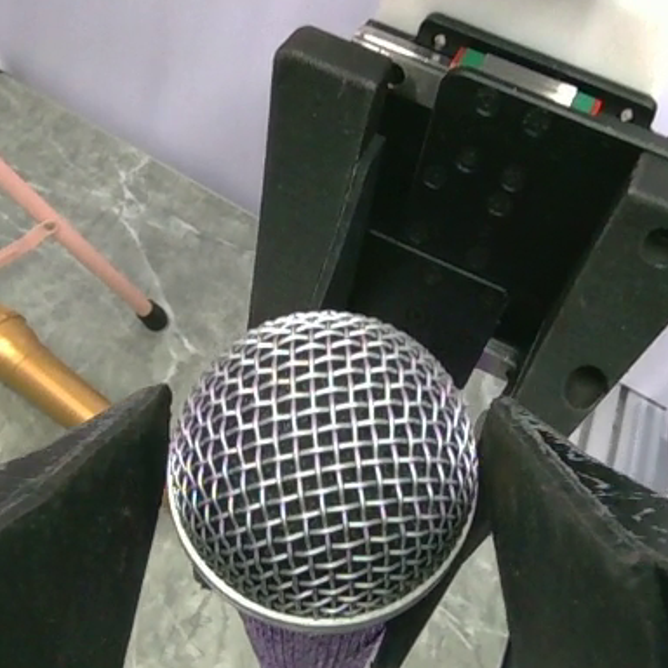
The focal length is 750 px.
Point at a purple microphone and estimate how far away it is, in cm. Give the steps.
Location: (324, 444)
Edges: (227, 597), (423, 348)
Size in pixels = sqrt((423 - 227)^2 + (597 - 348)^2) = 317 px
True size ≈ 4.9 cm
Distance from the camera = focal length * true size / size in pixels = 750 * 4.9 / 317 = 11.6 cm
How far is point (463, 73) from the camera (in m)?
0.14
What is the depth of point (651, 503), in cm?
9.2
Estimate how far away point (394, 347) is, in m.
0.12
